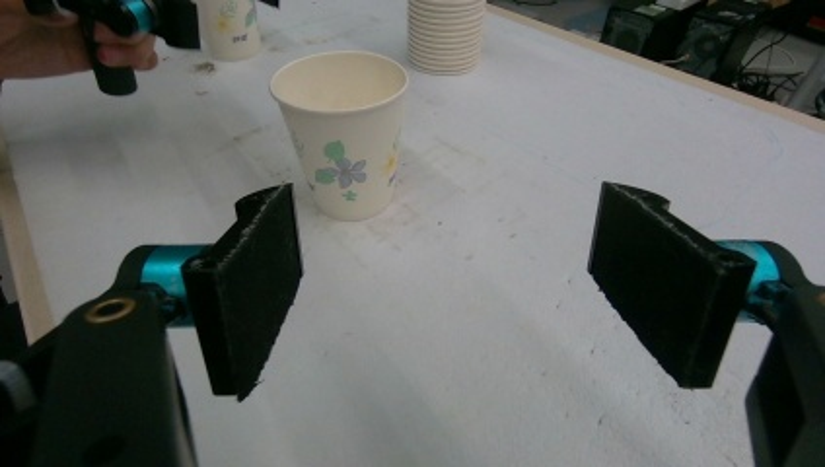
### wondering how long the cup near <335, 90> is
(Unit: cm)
Roughly 9.4 centimetres.

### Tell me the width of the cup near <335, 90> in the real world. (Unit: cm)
Roughly 6.2 centimetres.

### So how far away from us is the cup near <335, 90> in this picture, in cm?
Roughly 25.4 centimetres.

